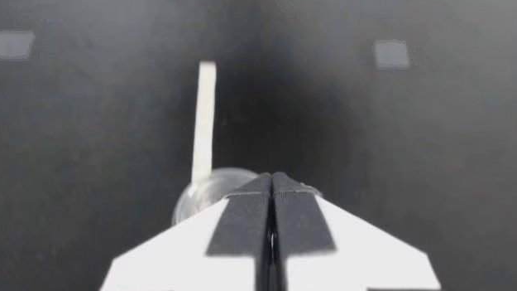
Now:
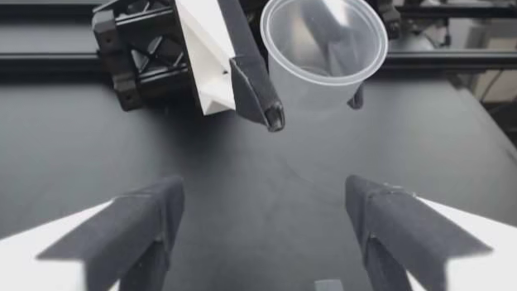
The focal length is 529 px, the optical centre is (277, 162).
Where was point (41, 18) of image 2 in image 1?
out of view
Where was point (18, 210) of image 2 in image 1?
out of view
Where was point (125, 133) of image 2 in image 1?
out of view
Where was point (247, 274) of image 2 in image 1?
[297, 24]
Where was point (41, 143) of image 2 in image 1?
out of view
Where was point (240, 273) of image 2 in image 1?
[289, 22]
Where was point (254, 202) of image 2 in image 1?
out of view
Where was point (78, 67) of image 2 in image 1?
out of view
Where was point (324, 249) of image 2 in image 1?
[390, 4]
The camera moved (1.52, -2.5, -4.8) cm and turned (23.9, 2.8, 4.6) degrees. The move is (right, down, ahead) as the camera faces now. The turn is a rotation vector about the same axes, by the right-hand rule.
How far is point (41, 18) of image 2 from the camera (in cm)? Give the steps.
In image 1: out of view, so can't triangulate
Depth ≈ 67.5 cm
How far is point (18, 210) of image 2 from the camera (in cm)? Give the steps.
In image 1: out of view, so can't triangulate
Depth ≈ 39.9 cm
